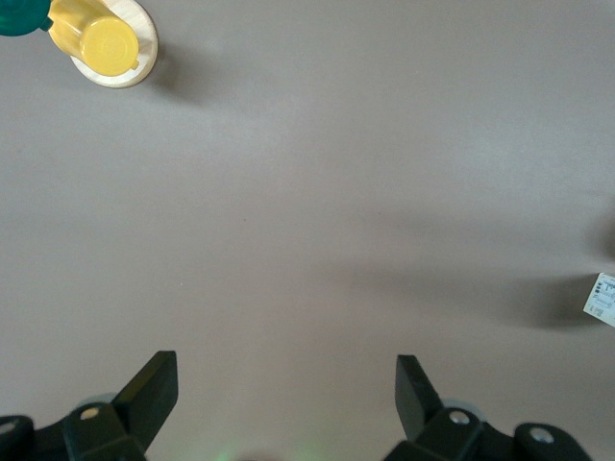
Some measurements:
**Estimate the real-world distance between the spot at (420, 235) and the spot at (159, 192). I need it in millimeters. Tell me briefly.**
Roughly 427 millimetres.

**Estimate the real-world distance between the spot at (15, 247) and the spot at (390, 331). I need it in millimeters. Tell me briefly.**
Roughly 648 millimetres.

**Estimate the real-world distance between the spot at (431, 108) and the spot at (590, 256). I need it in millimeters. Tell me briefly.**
Roughly 362 millimetres.

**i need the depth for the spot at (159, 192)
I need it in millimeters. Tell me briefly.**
Estimated at 599 millimetres.

